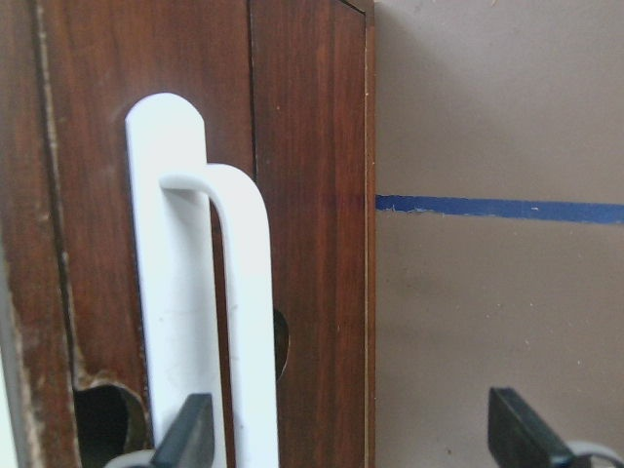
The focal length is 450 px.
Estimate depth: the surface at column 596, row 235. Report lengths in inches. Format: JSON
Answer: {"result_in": 8.6}
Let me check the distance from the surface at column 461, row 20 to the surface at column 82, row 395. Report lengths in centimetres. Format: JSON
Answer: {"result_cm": 24.0}
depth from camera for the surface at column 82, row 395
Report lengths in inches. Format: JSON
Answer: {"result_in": 4.9}
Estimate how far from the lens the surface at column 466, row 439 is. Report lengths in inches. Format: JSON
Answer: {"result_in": 10.6}
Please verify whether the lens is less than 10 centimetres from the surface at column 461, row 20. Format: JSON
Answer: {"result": false}
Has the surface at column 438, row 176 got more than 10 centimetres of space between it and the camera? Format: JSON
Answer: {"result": true}
